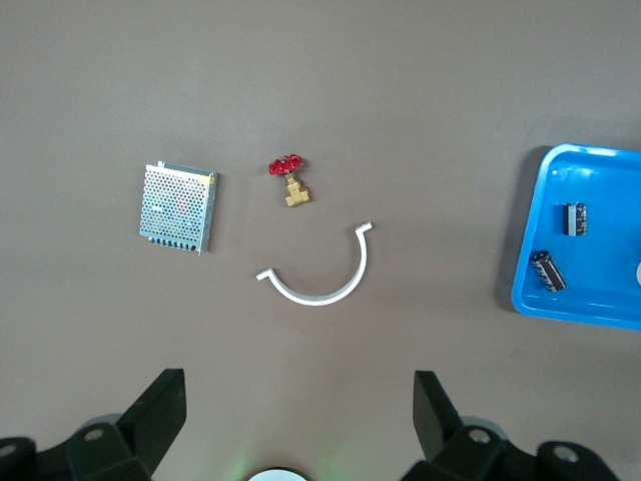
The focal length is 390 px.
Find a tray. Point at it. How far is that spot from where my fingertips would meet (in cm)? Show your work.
Where the fingertips would meet: pixel (299, 391), depth ≈ 16.4 cm
Tray: pixel (599, 177), depth ≈ 58.7 cm
Forward = object depth - fingertip depth = 58.7 - 16.4 = 42.3 cm
Right of the fingertips ≈ 43.1 cm
Down from the fingertips ≈ -16.4 cm
Straight-line distance = √(forward² + right² + down²) = √(42.3² + 43.1² + (-16.4)²) = 62.6 cm
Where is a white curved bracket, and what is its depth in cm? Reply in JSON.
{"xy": [333, 298], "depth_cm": 61.9}
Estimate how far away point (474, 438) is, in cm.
10.3
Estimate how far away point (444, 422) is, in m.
0.115
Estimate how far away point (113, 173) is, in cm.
62.2
